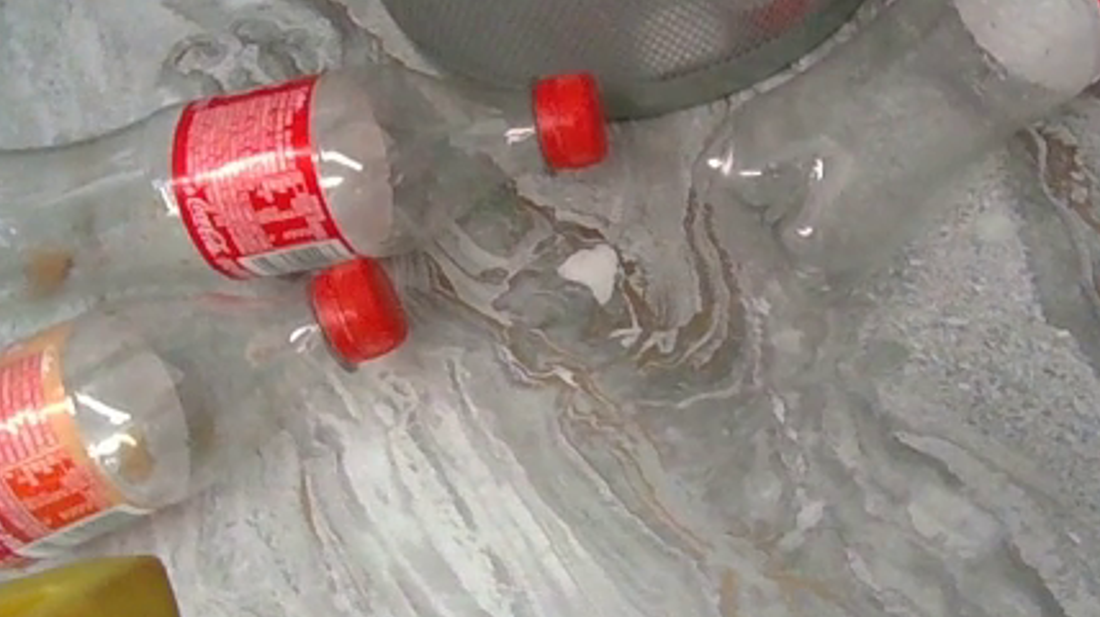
Question: answer left or right: which way must the red cap at 355,296 move to be horizontally centred in the image?
Answer: right

Question: Can you confirm whether the red cap at 355,296 is narrower than 1 centimeter?
Answer: Nope

